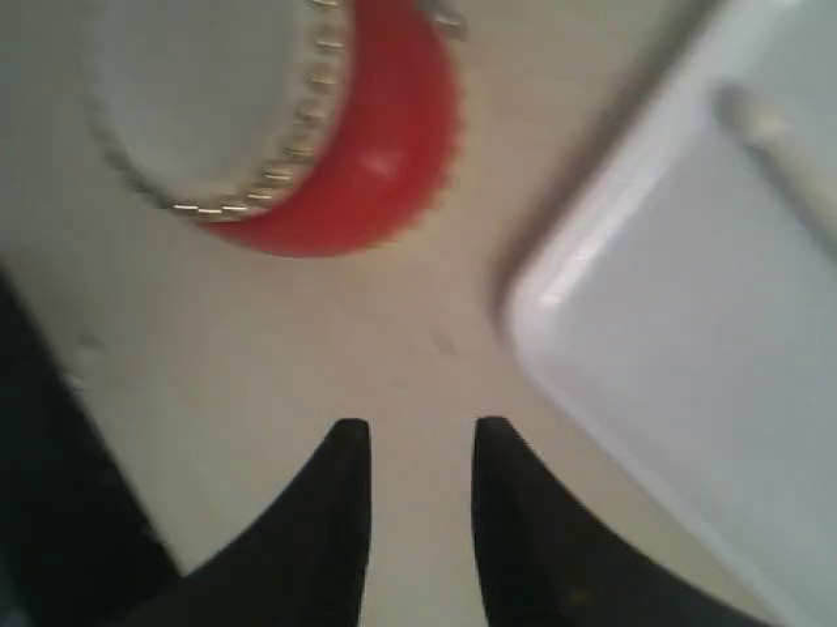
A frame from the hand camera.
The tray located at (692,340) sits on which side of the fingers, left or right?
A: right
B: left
A
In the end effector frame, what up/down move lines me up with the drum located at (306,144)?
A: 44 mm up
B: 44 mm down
A
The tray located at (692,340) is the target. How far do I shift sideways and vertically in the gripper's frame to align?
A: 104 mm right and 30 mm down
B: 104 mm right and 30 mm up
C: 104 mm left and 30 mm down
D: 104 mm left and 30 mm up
A
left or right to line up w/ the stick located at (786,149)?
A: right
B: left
A
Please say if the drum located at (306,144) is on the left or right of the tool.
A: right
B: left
B
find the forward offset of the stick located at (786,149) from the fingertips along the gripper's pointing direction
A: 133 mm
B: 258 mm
A
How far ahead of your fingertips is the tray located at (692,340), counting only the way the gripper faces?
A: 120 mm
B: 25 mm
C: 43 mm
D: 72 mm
A
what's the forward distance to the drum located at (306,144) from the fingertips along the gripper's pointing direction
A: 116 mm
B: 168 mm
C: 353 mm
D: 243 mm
A
